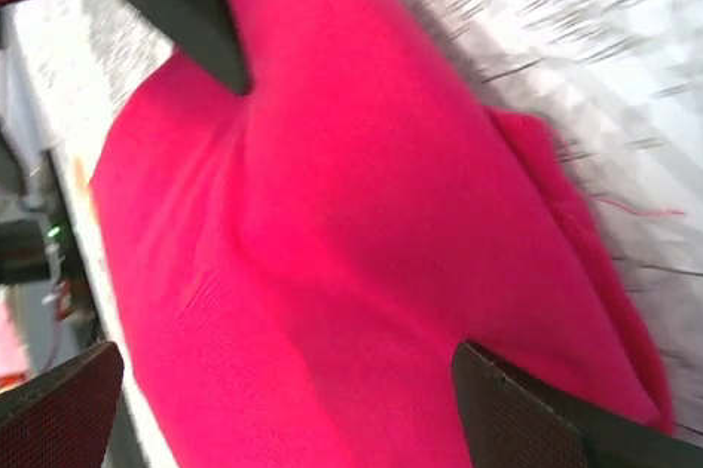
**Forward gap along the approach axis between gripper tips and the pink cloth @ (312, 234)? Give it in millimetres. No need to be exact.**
~44 mm

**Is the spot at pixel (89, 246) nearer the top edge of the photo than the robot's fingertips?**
yes

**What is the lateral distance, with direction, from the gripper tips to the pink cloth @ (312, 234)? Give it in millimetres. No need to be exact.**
8 mm right

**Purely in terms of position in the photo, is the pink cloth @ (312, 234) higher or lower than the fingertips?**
higher

